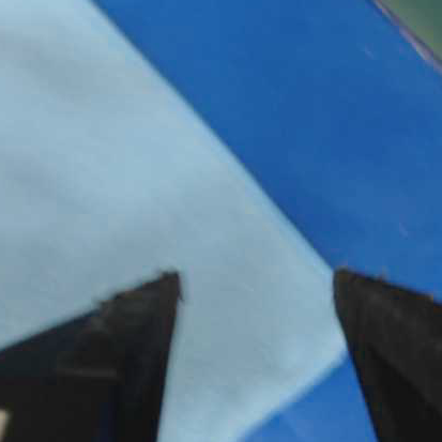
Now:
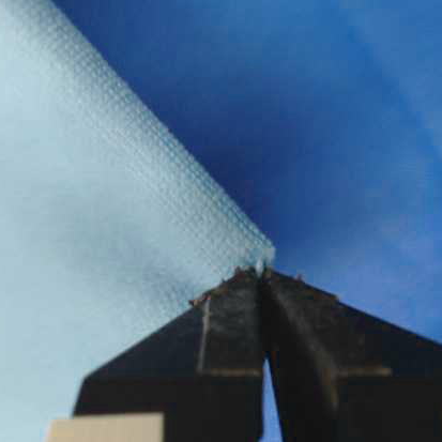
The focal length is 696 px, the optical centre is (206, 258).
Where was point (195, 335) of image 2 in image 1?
on the gripper
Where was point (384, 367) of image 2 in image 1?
on the gripper
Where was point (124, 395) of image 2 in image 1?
on the gripper
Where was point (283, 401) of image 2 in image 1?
on the gripper
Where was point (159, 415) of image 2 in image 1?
on the gripper
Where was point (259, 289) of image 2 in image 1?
on the gripper
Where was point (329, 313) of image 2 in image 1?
on the gripper
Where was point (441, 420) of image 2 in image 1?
on the gripper
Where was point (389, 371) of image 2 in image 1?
on the gripper
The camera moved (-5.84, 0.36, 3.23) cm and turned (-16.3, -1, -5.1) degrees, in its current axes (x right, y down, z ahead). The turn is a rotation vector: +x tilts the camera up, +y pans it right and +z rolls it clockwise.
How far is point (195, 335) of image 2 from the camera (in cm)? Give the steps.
Match in image 1: it moves with the camera, so can't triangulate
Depth ≈ 10.2 cm
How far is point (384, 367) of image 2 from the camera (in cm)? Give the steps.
Match in image 1: it moves with the camera, so can't triangulate
Depth ≈ 9.1 cm
